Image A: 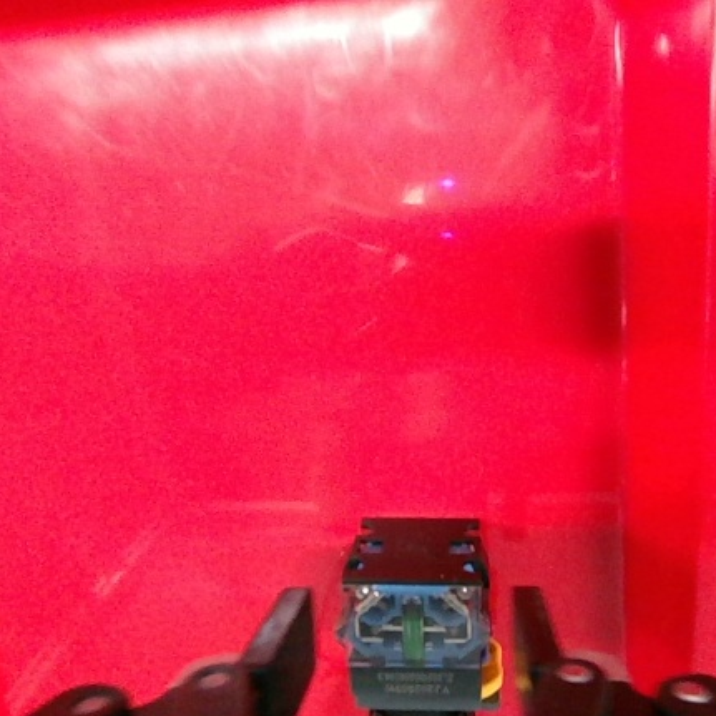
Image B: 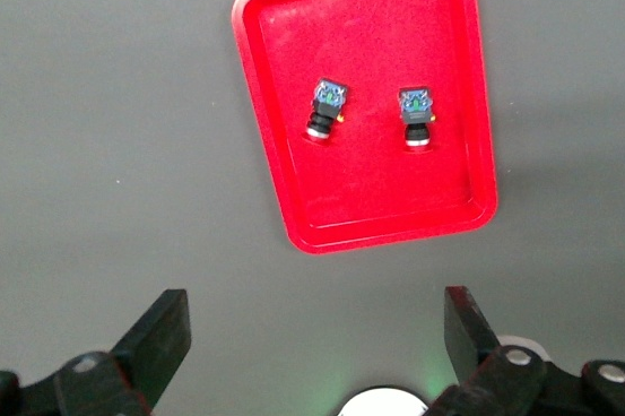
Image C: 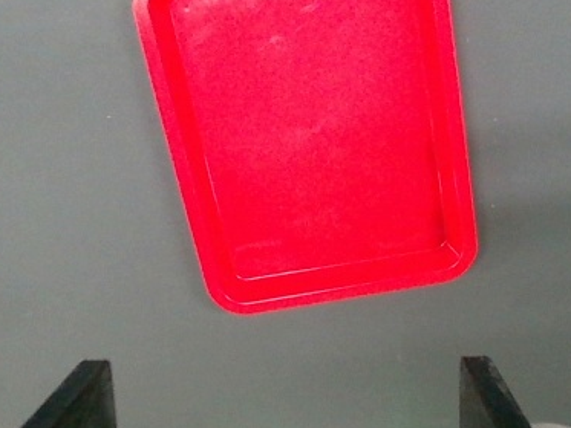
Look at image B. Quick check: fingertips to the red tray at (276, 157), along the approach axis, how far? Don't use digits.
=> Thirty-seven centimetres.
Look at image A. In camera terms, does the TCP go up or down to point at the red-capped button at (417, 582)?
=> Up.
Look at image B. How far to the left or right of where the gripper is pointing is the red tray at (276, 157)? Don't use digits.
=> Seven centimetres to the left.
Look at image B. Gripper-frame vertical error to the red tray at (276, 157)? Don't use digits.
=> Two centimetres up.
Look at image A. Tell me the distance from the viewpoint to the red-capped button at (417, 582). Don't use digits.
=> Fifteen centimetres.
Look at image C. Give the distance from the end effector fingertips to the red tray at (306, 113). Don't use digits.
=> Forty-one centimetres.
